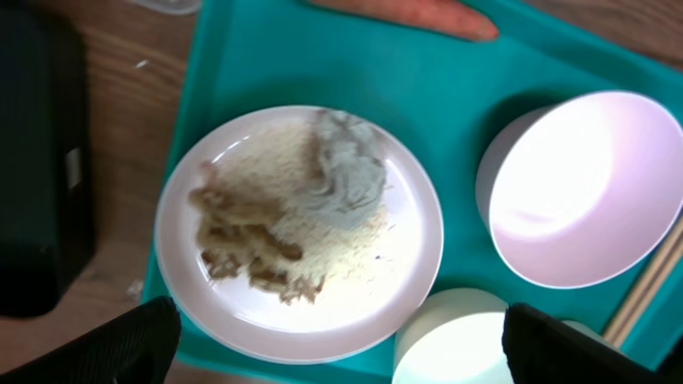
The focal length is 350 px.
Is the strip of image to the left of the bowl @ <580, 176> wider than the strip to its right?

yes

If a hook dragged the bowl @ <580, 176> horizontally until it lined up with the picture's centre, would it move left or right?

left

